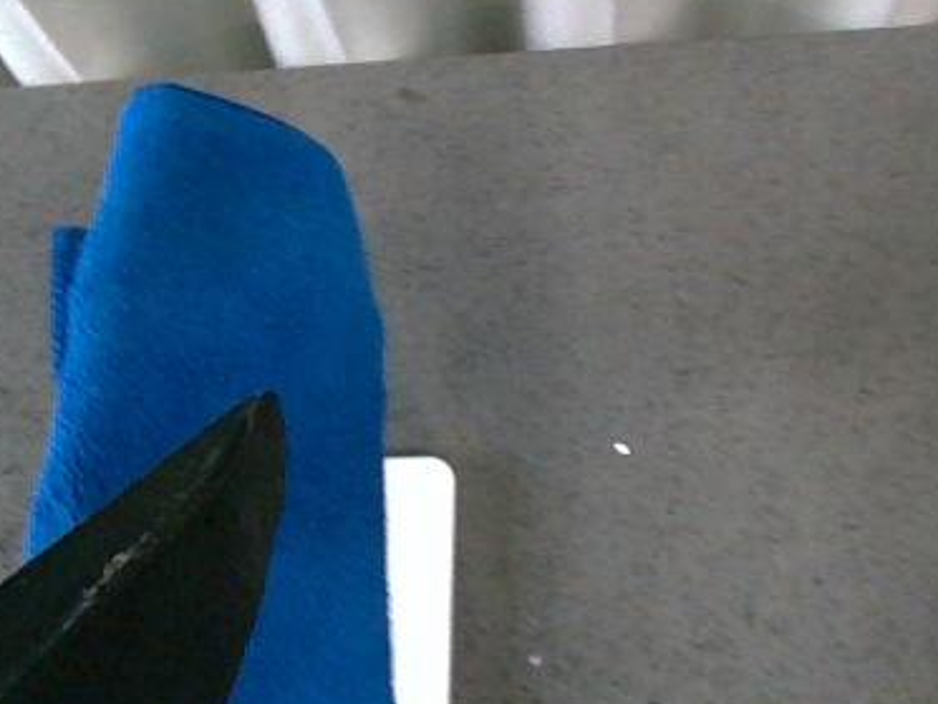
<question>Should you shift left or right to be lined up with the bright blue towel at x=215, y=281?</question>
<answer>left</answer>
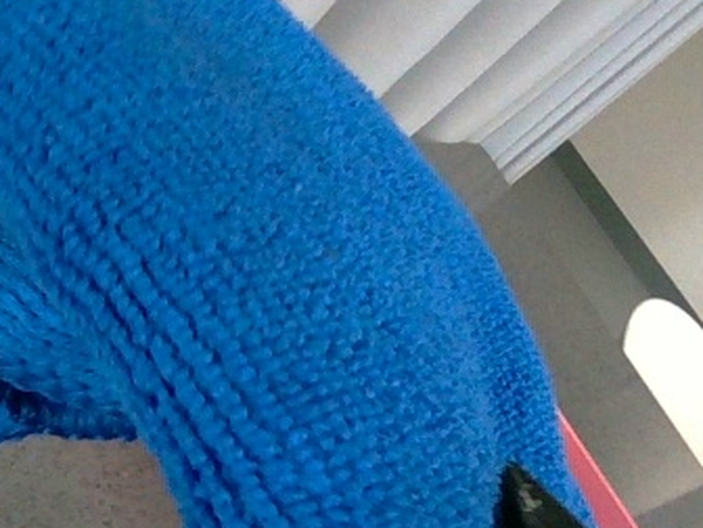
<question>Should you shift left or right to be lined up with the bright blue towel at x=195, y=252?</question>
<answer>left</answer>
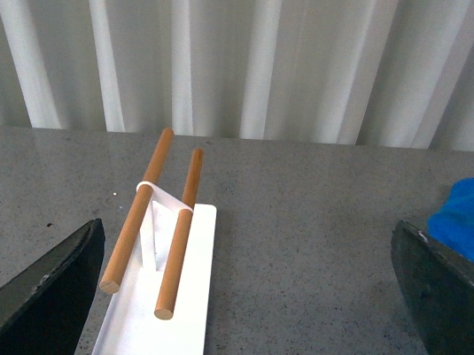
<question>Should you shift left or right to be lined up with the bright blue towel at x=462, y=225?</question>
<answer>right</answer>
